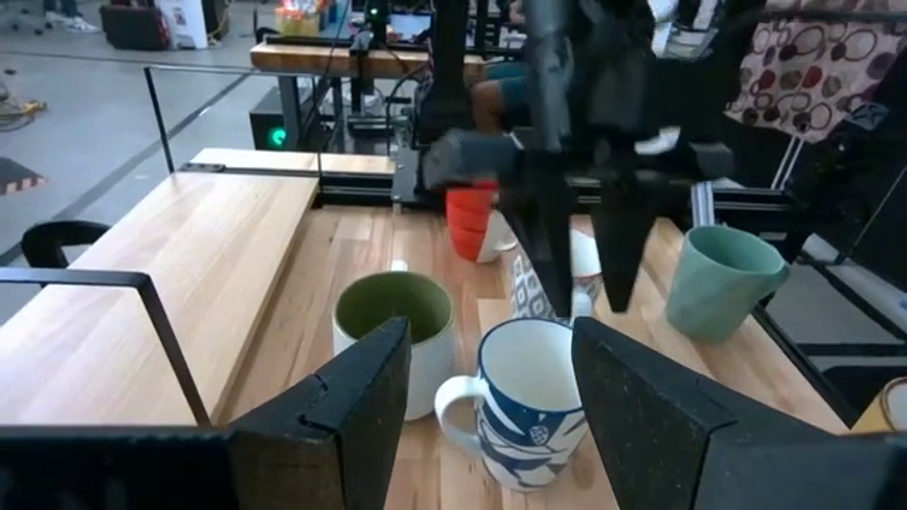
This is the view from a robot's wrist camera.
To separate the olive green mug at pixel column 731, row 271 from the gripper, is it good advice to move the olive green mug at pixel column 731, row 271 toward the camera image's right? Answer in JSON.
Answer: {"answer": "yes"}
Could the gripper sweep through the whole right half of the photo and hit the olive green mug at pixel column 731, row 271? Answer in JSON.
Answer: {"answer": "yes"}
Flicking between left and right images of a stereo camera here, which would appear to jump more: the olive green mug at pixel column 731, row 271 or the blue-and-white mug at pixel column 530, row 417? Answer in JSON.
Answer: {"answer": "the blue-and-white mug"}
